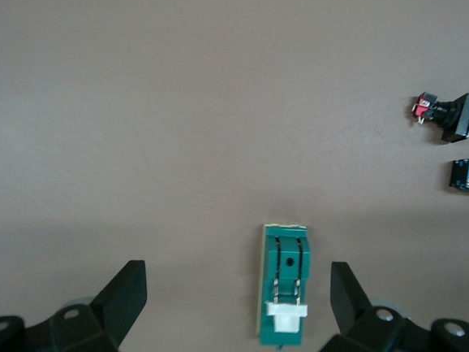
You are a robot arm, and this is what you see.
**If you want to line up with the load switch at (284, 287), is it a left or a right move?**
Looks like right.

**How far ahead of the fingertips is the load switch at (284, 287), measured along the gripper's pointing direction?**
13.8 centimetres forward.

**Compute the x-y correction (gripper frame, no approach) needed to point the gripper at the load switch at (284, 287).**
It's 3.6 centimetres right and 7.5 centimetres down.

